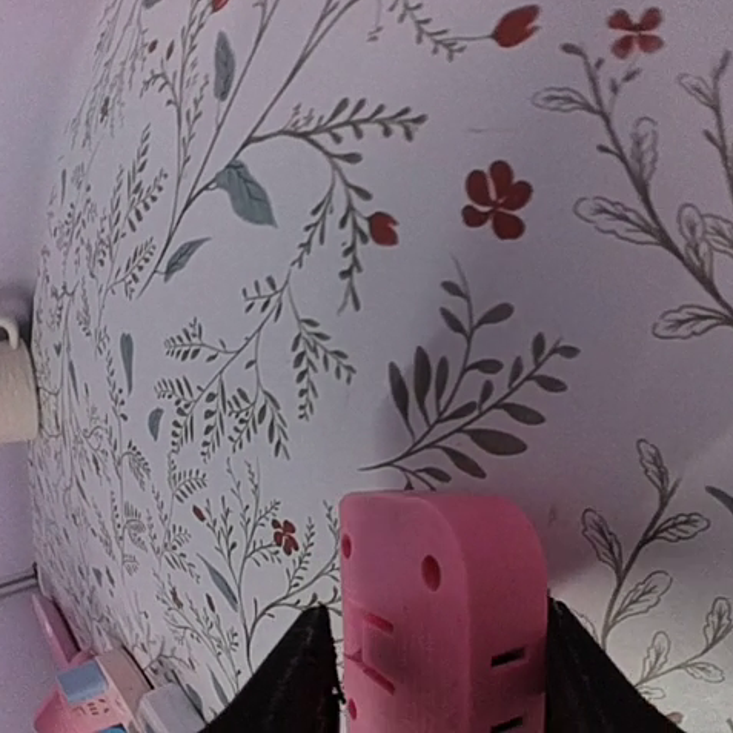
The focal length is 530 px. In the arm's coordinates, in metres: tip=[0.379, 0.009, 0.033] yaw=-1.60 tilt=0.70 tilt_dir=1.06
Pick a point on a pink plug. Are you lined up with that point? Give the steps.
Pink plug: pixel (443, 570)
Spot straight below the gripper: (433, 629)
Error right in the picture ≈ 0.009 m
Error up in the picture ≈ 0.021 m
Picture right, in the arm's axes = (cos(yaw), sin(yaw)) = (cos(-1.60), sin(-1.60)) = (-0.029, -1.000)
Picture up, in the arm's axes = (-sin(yaw), cos(yaw)) = (1.000, -0.029)
Move = error right × picture right + error up × picture up = 0.009 × (-0.029, -1.000) + 0.021 × (1.000, -0.029) = (0.021, -0.010) m
Goal = tip + move = (0.379, 0.009) + (0.021, -0.010) = (0.400, -0.001) m
Distance to move = √(0.021² + (-0.010)²) = 0.023 m
Lined up (within 0.02 m)? 0.023 ≥ 0.02, so no
